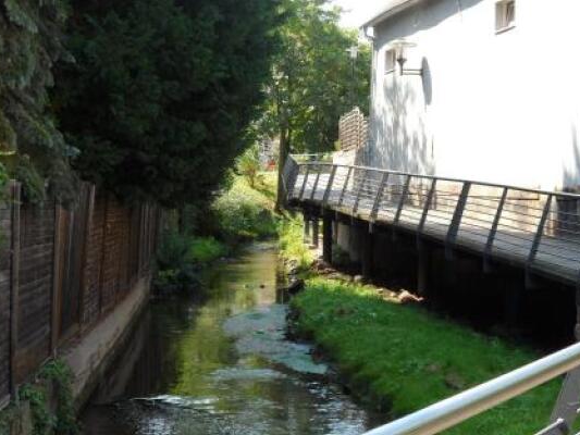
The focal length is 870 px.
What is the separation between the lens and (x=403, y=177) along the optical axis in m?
23.6

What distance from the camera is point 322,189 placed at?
25877 mm

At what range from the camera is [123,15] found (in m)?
12.3

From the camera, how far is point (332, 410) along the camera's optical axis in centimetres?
1095

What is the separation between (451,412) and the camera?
1835 millimetres

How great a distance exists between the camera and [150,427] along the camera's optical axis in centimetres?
988

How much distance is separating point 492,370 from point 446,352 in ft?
3.77

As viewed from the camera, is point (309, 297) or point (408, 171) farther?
point (408, 171)

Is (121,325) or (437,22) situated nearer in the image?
(121,325)

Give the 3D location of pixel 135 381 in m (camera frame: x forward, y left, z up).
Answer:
(12.64, 2.25, -2.38)

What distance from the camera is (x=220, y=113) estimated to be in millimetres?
13678

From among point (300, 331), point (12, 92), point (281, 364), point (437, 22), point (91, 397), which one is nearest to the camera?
point (12, 92)

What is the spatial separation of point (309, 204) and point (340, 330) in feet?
33.0

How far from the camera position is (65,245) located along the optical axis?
10378 millimetres

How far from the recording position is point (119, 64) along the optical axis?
11.6m

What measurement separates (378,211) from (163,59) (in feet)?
27.0

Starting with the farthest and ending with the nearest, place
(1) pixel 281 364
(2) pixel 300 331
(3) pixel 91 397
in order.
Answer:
(2) pixel 300 331
(1) pixel 281 364
(3) pixel 91 397

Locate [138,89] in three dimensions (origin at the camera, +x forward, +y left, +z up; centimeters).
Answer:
(1186, 206, 174)

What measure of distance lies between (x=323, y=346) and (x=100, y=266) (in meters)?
3.93

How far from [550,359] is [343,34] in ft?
141

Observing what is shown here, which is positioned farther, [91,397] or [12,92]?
[91,397]

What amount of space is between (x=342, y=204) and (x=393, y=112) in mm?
4400

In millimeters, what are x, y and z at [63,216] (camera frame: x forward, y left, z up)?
(10190, 2652, 6)
